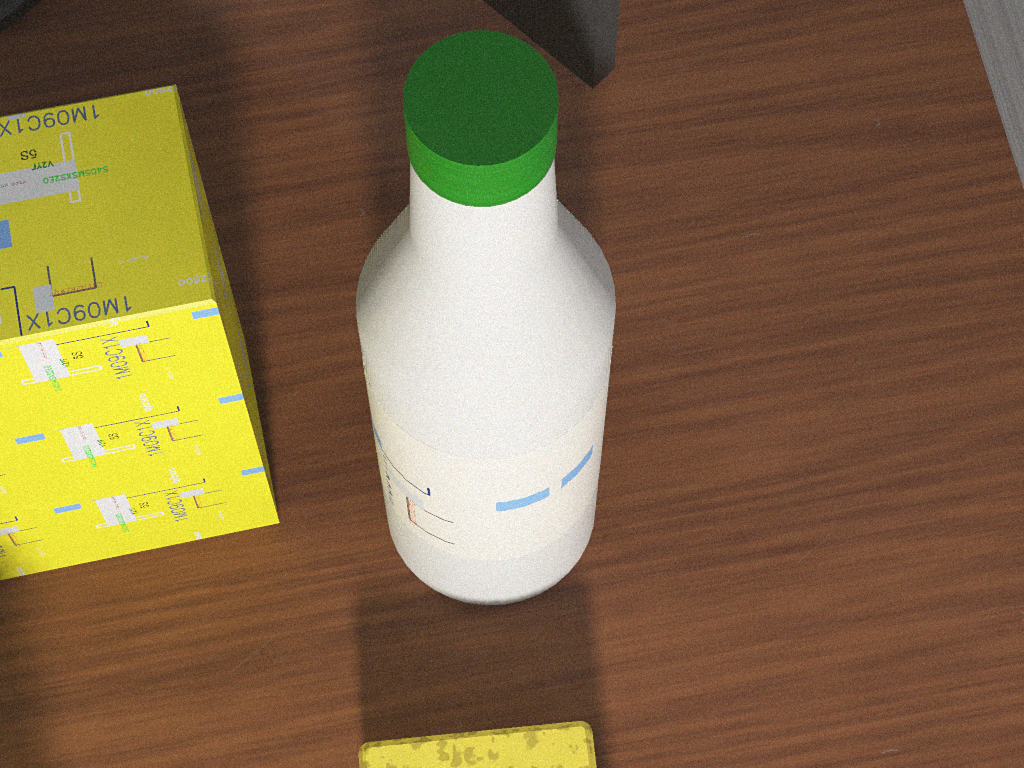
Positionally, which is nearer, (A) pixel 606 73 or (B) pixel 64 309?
(B) pixel 64 309

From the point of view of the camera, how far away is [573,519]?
1.955 ft

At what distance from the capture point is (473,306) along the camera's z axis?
47.9cm

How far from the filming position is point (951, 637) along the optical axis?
63.0 cm

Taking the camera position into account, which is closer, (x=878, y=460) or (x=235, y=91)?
(x=878, y=460)

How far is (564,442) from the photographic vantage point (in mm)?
535

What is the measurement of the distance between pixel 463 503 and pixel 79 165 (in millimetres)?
125

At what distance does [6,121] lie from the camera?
0.52 m

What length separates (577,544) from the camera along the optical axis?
623mm

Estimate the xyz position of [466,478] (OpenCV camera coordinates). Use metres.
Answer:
(-0.011, 0.023, 0.540)

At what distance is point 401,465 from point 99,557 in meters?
0.12

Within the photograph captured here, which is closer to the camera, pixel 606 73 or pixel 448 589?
pixel 606 73

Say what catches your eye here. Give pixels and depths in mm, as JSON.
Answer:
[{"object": "bottle", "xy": [486, 333], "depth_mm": 485}]

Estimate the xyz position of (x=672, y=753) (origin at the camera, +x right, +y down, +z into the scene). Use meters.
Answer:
(0.044, 0.101, 0.617)

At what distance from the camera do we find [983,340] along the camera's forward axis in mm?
665

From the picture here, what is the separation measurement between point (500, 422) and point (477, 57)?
101mm

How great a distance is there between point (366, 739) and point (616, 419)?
0.388 ft

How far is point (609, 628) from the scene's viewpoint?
631 millimetres
